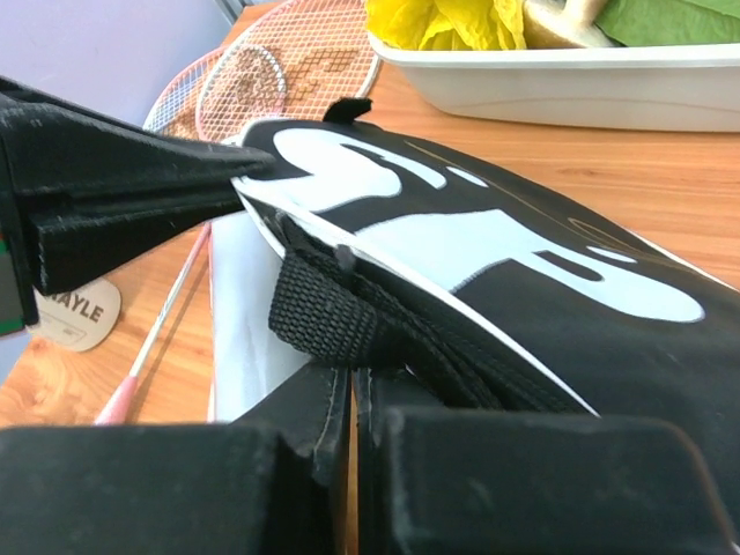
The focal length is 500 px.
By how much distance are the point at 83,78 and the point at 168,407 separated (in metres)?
0.40

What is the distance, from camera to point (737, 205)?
0.941 ft

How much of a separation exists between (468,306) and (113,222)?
0.328 ft

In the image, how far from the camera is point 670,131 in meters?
0.32

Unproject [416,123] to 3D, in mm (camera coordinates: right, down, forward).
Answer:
(40, -132, 423)

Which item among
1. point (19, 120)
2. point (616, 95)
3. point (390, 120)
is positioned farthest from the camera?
point (390, 120)

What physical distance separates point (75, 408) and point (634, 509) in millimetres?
479

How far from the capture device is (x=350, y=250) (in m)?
0.12

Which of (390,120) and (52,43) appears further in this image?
(52,43)

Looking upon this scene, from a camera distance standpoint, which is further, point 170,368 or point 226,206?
point 170,368

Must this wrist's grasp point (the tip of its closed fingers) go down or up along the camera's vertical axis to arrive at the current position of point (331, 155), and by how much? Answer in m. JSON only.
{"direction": "up", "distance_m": 0.061}

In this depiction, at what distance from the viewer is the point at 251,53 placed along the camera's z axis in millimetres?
564

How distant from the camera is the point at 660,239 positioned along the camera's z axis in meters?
0.29

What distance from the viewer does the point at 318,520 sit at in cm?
5.7

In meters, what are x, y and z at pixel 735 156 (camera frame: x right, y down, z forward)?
(0.219, -0.073, 0.301)

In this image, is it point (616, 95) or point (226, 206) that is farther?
point (616, 95)

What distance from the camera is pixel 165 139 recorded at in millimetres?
153

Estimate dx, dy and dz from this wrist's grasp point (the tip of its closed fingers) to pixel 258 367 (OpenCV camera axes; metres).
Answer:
(-0.056, 0.036, 0.142)

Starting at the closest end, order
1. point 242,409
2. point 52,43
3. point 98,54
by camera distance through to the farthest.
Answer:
1. point 242,409
2. point 52,43
3. point 98,54

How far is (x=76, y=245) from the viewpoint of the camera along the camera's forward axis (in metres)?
0.13

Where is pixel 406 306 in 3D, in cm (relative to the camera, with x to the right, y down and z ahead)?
(0.8, 0.7, 11.1)

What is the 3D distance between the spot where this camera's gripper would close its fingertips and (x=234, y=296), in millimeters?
193

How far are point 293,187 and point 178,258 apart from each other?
34.7 centimetres

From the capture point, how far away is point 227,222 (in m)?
0.36

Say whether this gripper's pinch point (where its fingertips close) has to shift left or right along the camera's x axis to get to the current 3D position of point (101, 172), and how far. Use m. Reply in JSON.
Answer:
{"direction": "left", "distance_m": 0.062}

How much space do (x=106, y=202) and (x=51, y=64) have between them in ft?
1.67

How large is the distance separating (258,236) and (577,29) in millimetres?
263
